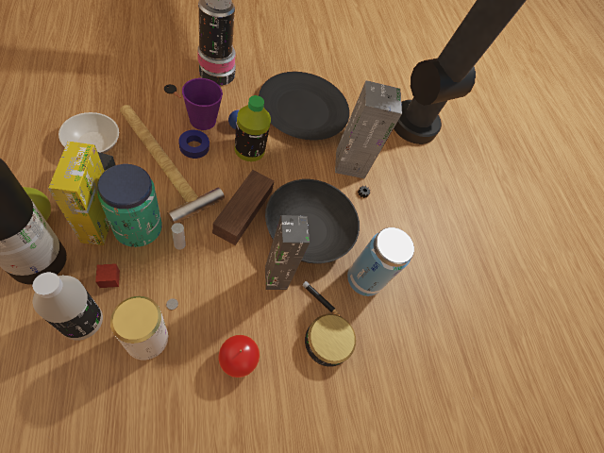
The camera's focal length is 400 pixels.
> How far off is the can near <330, 340> from whoever took this picture?
1. 1.635 meters
2. 0.678 meters
3. 1.053 meters
4. 0.437 meters
2. 0.678 meters
> hey which is further back, the bottle near <252, 130> or the jar near <130, 204>
1. the jar
2. the bottle
2. the bottle
> If I drew a straight line from the bottle near <252, 130> to the spot at <480, 103>, how long would it be?
1. 1.428 meters
2. 0.714 meters
3. 0.357 meters
4. 2.854 meters
2. 0.714 meters
> camera to the spot at <95, 195> distance pls
1. 1.048 meters
2. 0.643 meters
2. 0.643 meters
> Camera-to-spot at <330, 364> range?
1. 1.468 meters
2. 0.671 meters
3. 0.993 meters
2. 0.671 meters
> Next, the distance between the can near <330, 340> and the spot at <176, 308>.
1. 0.085 meters
2. 0.183 meters
3. 0.125 meters
4. 0.269 meters
4. 0.269 meters
> Work out how far the spot at <258, 311> is from the jar near <130, 204>.
1. 0.132 meters
2. 0.280 meters
3. 0.029 meters
4. 0.062 meters
2. 0.280 meters
> Does the camera see the spot at <283, 226> at a greater distance than the spot at <590, 150>?
1. No
2. Yes
1. No
